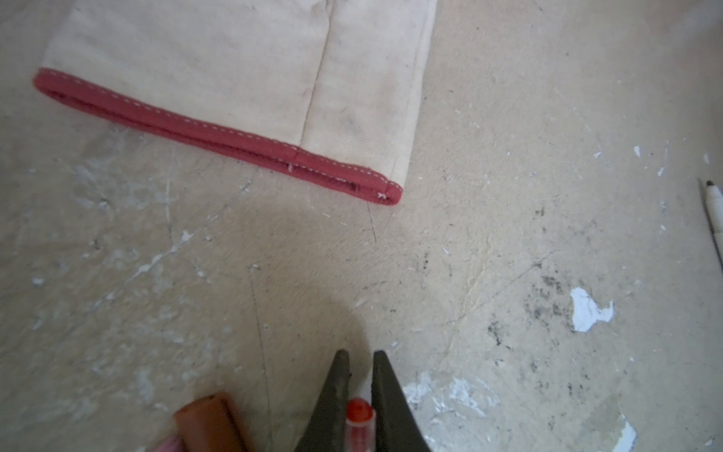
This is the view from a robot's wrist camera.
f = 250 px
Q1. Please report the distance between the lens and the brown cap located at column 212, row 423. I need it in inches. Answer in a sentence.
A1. The brown cap located at column 212, row 423 lies at roughly 3.1 inches from the camera.

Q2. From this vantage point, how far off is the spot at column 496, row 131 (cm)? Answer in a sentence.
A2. The camera is separated from the spot at column 496, row 131 by 13.7 centimeters.

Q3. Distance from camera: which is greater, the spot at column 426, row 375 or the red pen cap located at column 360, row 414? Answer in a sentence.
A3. Of the spot at column 426, row 375 and the red pen cap located at column 360, row 414, the more remote from the camera is the spot at column 426, row 375.

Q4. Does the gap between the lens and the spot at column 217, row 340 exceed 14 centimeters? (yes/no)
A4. No

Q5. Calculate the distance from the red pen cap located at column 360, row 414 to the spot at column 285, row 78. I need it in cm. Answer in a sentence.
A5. The segment joining the red pen cap located at column 360, row 414 and the spot at column 285, row 78 has a length of 11.7 centimeters.

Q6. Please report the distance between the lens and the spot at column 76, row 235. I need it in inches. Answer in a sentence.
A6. The z-distance from the camera to the spot at column 76, row 235 is 3.3 inches.

